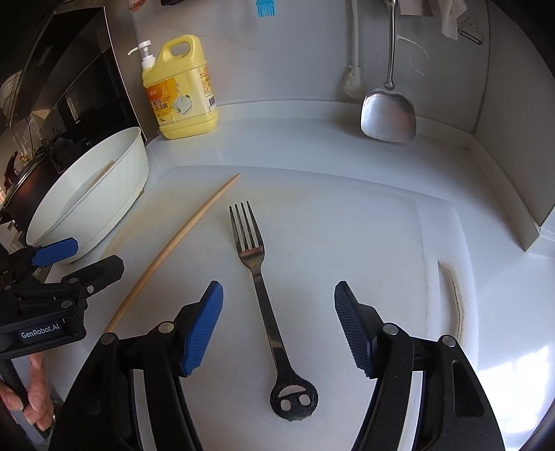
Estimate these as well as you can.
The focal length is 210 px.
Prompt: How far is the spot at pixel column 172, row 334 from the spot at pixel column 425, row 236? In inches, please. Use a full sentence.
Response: In the real scene, the spot at pixel column 172, row 334 and the spot at pixel column 425, row 236 are separated by 8.2 inches, point to point.

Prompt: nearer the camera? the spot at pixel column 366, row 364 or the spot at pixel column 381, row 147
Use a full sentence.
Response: Between the spot at pixel column 366, row 364 and the spot at pixel column 381, row 147, the lens is nearest to the spot at pixel column 366, row 364.

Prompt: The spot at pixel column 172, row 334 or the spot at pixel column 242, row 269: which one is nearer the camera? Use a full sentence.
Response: The nearer to the camera, of the spot at pixel column 172, row 334 and the spot at pixel column 242, row 269, is the spot at pixel column 172, row 334.

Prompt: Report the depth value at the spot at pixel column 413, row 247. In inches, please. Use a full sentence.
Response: In camera coordinates, the spot at pixel column 413, row 247 has a depth of 6.4 inches.

